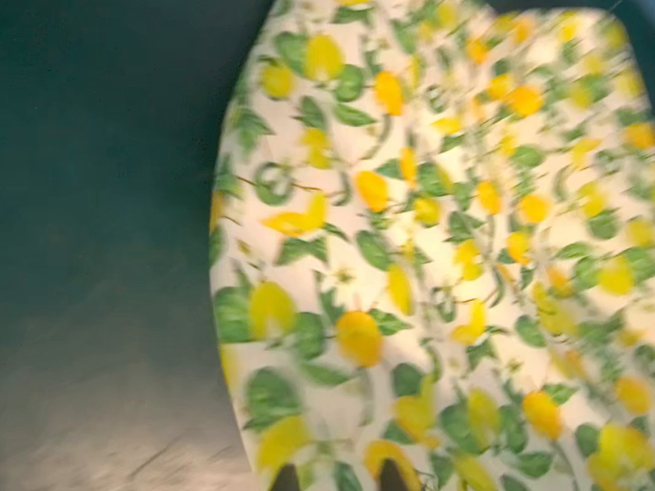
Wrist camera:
> Depth to the spot at (x=467, y=369), please. I need it in inches. Just the number.
9.7
> in the picture how much farther away the spot at (x=652, y=82) is than the spot at (x=536, y=487)
I need it in inches. Just the number.
9.5
> Please compute the straight-line distance between the spot at (x=59, y=103) and the spot at (x=245, y=277). I need it in inches. Just the number.
5.2
> Find the real distance, not the image one, between the spot at (x=536, y=487) and the spot at (x=652, y=82). I need it in inches. Just the number.
18.4
